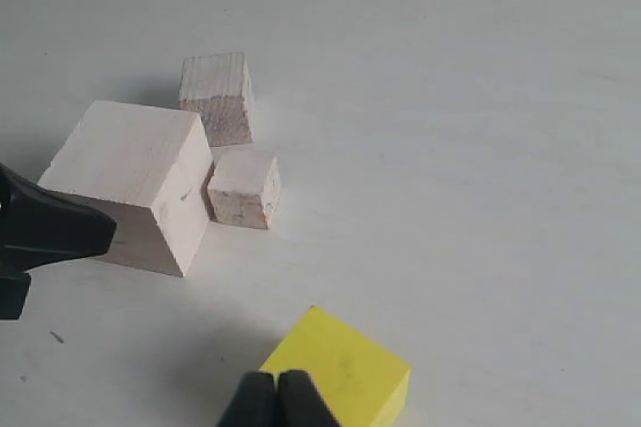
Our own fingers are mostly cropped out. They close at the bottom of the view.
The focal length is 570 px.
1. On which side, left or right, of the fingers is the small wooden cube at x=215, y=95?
left
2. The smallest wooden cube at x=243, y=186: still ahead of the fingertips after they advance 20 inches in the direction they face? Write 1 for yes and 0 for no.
0
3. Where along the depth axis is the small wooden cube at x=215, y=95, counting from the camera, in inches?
16.5
